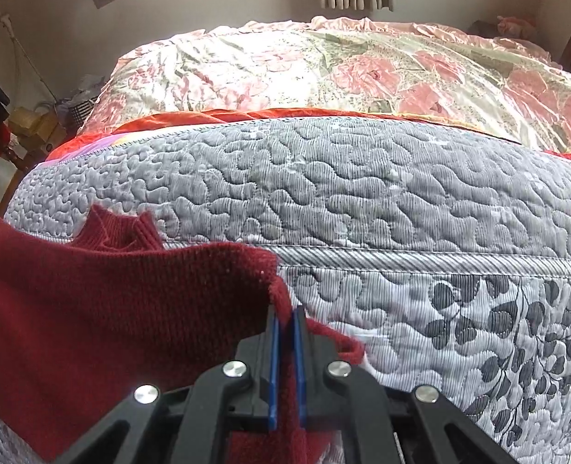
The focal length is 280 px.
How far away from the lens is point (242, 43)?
85.4cm

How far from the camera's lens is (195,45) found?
892mm

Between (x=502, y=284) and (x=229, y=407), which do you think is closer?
(x=229, y=407)

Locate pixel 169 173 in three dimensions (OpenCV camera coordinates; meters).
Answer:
(-0.122, -0.063, 0.278)

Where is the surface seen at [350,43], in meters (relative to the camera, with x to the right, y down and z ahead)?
(0.210, -0.617, 0.755)

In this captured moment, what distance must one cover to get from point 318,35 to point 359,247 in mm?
916

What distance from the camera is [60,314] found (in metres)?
0.195

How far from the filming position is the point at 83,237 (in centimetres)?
28.5

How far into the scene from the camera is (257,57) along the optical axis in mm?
804

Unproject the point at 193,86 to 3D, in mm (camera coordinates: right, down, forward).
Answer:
(-293, -469, 785)

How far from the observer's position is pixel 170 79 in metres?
0.827

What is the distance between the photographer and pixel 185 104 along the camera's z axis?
0.748m

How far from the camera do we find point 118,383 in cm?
17.9

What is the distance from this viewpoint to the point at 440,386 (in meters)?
0.156

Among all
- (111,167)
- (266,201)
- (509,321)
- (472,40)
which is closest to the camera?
(509,321)

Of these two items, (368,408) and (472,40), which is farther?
(472,40)

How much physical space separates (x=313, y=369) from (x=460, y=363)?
145 millimetres

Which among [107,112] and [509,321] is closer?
[509,321]

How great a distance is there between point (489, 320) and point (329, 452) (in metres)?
0.154

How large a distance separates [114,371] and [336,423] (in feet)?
0.674

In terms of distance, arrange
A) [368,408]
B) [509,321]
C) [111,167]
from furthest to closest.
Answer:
1. [111,167]
2. [509,321]
3. [368,408]

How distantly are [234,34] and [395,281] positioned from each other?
1103mm

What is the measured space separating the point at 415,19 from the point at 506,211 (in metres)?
1.529
